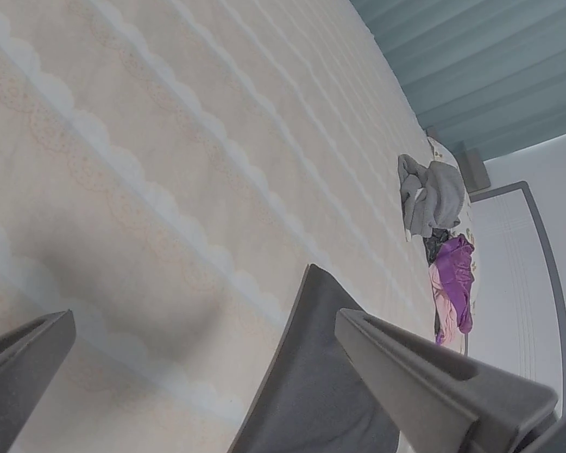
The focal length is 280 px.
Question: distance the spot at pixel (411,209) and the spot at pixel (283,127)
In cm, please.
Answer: About 38.4 cm

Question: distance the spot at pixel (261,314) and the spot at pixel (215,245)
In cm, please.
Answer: About 6.4 cm

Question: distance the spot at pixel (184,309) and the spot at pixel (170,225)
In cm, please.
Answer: About 4.9 cm

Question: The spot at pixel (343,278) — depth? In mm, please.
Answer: About 315 mm

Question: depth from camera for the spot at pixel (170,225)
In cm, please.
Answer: About 15.4 cm

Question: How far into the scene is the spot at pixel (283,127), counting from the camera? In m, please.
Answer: About 0.271 m

